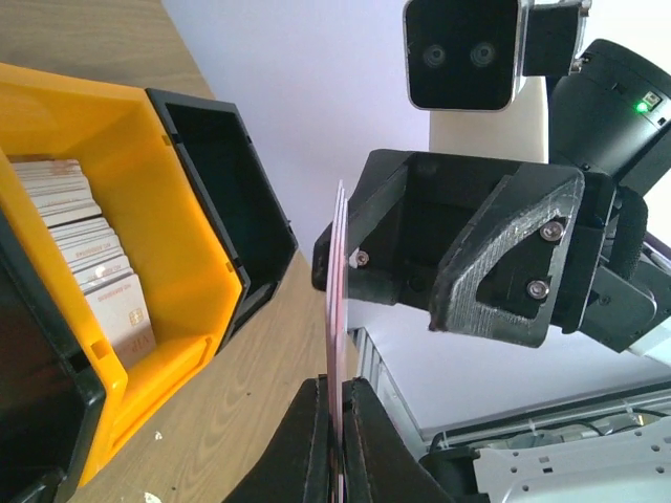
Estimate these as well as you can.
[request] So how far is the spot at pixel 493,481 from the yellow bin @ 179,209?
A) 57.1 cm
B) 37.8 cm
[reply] B) 37.8 cm
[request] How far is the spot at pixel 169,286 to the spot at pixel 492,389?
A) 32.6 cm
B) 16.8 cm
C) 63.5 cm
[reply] C) 63.5 cm
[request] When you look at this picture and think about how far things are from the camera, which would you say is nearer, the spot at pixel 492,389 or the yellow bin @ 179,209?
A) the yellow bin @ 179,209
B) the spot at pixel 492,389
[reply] A) the yellow bin @ 179,209
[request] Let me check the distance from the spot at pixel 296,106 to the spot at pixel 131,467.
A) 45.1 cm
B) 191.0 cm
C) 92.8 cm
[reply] A) 45.1 cm
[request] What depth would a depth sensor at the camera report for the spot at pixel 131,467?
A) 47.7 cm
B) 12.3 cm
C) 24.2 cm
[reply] C) 24.2 cm
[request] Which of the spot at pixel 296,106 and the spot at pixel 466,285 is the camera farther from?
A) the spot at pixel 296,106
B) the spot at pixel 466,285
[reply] A) the spot at pixel 296,106
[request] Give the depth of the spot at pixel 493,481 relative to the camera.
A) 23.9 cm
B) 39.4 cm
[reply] B) 39.4 cm
